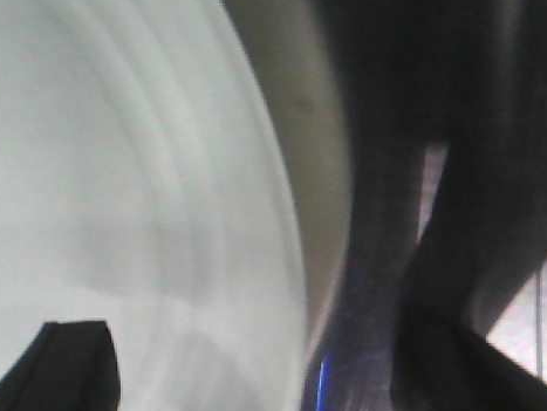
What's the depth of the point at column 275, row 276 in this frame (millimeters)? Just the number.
106
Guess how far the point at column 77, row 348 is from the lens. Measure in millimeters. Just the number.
94
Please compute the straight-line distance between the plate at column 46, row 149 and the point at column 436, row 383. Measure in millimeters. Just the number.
84
